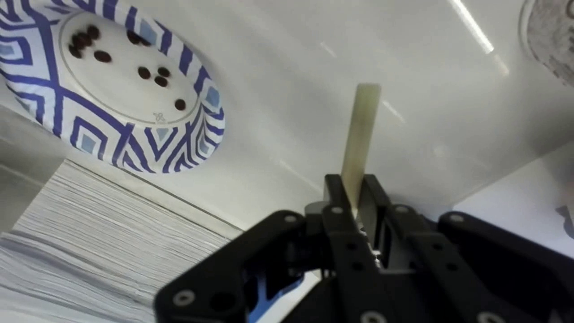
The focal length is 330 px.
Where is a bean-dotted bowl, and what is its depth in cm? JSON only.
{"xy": [148, 143], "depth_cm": 28.3}
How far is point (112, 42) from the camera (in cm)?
22.9
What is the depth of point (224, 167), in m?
0.326
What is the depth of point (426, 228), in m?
0.115
